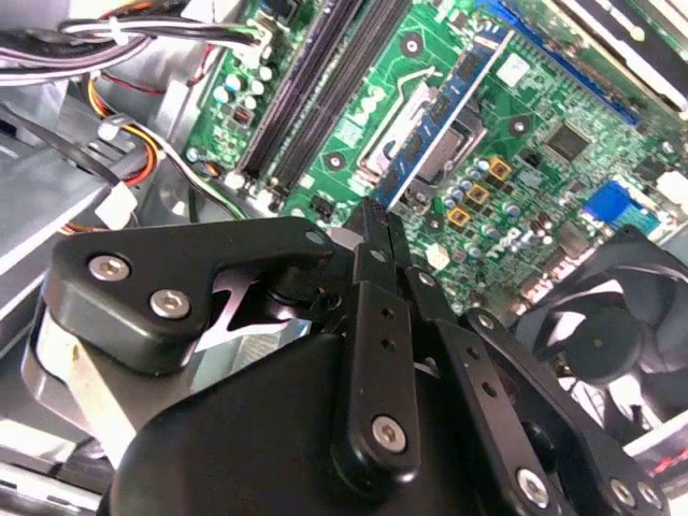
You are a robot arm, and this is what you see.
Do you think the point at (661, 263) or the processor socket located at (393, 137) is closer to the camera?
The point at (661, 263)
Work out how far the point at (401, 275) is from the camera's viewpoint. In centimetres, please.
Approx. 13.1cm
Given the point at (338, 424) and the point at (318, 66), return the one farther from the camera.
The point at (318, 66)
How far back from the lens is the fan located at (614, 312) in centimetres?
Approx. 19.5cm
What's the distance from my viewpoint to the point at (598, 269) in centimetres?
Approx. 22.0cm
does the point at (558, 134) sit further than 12cm away from the lens
True or false?
True
how far away is the point at (175, 159) from the camera in this shot
In centimetres, please.
Approx. 24.7cm
